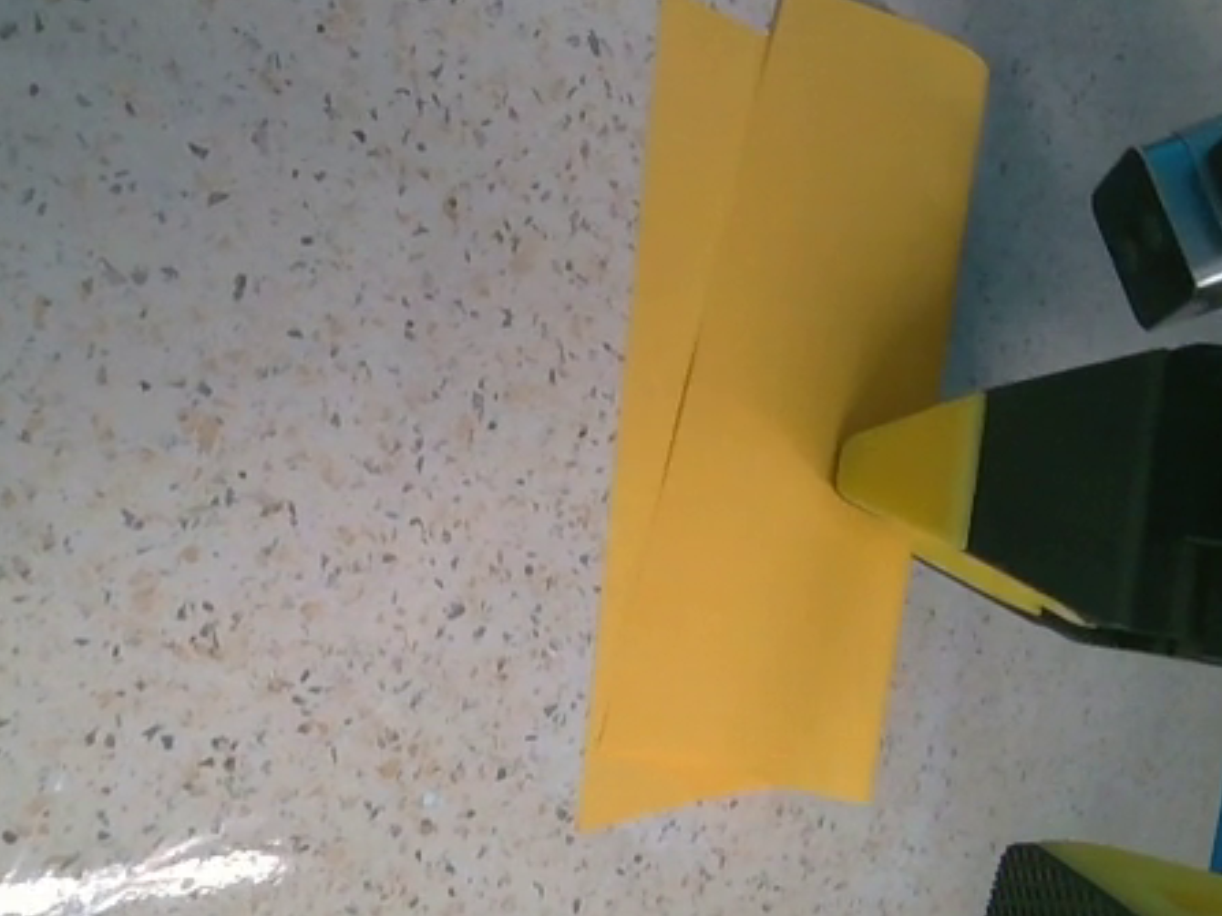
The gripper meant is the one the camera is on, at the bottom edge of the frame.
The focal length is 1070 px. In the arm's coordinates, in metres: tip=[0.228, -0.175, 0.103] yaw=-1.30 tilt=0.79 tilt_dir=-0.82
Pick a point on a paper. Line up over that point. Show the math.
Paper: pixel (766, 444)
Where the gripper would land: (72, 653)
Gap right in the picture ≈ 0.172 m
Gap up in the picture ≈ 0.022 m
Picture right, in the arm's axes = (cos(yaw), sin(yaw)) = (cos(-1.30), sin(-1.30)) = (0.267, -0.964)
Picture up, in the arm's axes = (-sin(yaw), cos(yaw)) = (0.964, 0.267)
Move = gap right × picture right + gap up × picture up = 0.172 × (0.267, -0.964) + 0.022 × (0.964, 0.267) = (0.067, -0.160) m
Goal = tip + move = (0.228, -0.175) + (0.067, -0.160) = (0.295, -0.335) m
Length of the move = √(0.067² + (-0.160)²) = 0.173 m
Lined up to begin with (within 0.02 m)? 0.173 ≥ 0.02, so no
